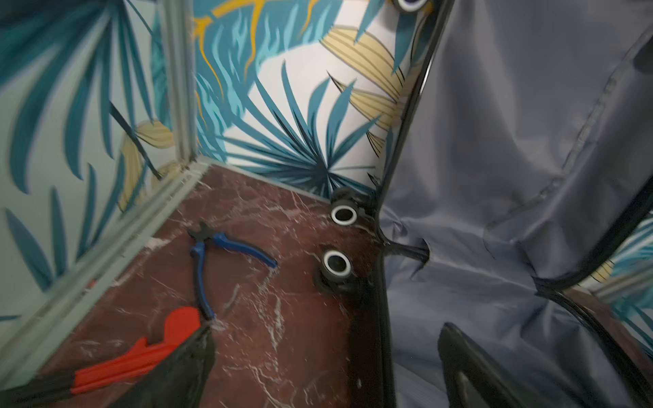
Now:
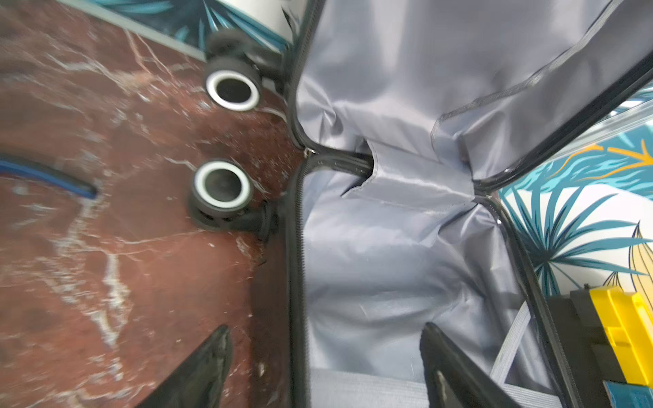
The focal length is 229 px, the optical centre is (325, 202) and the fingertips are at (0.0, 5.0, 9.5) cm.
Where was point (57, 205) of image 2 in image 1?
[260, 269]
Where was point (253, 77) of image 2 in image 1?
[354, 207]
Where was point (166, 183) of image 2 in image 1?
[304, 264]
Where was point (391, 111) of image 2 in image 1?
[443, 223]
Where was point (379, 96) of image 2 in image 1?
[431, 214]
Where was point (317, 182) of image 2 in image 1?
[392, 264]
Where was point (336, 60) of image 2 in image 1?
[400, 196]
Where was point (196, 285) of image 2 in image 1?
[316, 327]
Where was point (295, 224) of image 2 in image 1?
[381, 284]
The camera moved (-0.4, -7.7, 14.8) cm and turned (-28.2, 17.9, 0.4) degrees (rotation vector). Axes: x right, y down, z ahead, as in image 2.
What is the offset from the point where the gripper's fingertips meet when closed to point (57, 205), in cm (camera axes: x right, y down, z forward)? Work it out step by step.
In image 1: (260, 269)
Lens distortion: small
Without the rotation = (260, 269) rotated by (28.2, -17.9, -0.4) degrees = (174, 155)
Disparity in x = 174 − 57 = 117 px
Pixels from centre = 174 − 325 = -151 px
Depth = (focal length × move right − pixels from centre × move ahead) ÷ disparity = (229 × (-0.4) − (-151) × 14.8) ÷ 117 = (-91.6 − (-2234.8)) ÷ 117 = 2143.2 ÷ 117 = 18.3 cm
Right of the camera ≈ -21.6 cm
Down from the camera ≈ 0.2 cm
From the fingertips = (right, down, depth) − fingertips = (-21.6, 0.2, 18.3) − (0.0, 5.0, 9.5) = (-21.6, -4.8, 8.8) cm
Between the fingers? no
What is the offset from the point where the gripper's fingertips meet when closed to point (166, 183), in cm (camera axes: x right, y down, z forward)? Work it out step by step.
In image 1: (304, 264)
Lens distortion: small
Without the rotation = (304, 264) rotated by (28.2, -17.9, -0.4) degrees = (226, 149)
Disparity in x = 226 − 166 = 60 px
Pixels from centre = 226 − 325 = -99 px
Depth = (focal length × move right − pixels from centre × move ahead) ÷ disparity = (229 × (-0.4) − (-99) × 14.8) ÷ 60 = (-91.6 − (-1465.2)) ÷ 60 = 1373.6 ÷ 60 = 22.9 cm
Right of the camera = (x − centre x) × depth ÷ focal length = (166 − 325) × 22.9 ÷ 229 = -15.9 cm
Down from the camera = (y − centre y) × depth ÷ focal length = (183 − 202) × 22.9 ÷ 229 = -1.9 cm
From the fingertips = (right, down, depth) − fingertips = (-15.9, -1.9, 22.9) − (0.0, 5.0, 9.5) = (-15.9, -6.9, 13.4) cm
Between the fingers? no
